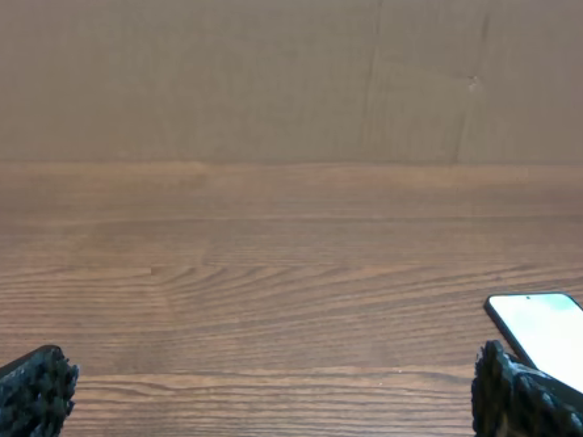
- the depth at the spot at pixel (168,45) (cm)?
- I'd estimate 53.5 cm.
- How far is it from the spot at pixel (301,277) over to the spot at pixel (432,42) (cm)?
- They're about 37.5 cm apart.
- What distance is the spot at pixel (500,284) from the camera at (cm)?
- Depth: 39.5 cm.
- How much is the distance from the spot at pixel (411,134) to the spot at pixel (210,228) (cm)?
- Close to 33.4 cm.
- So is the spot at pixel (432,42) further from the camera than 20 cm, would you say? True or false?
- true
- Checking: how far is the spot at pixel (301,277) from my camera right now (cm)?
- Looks like 39.1 cm.
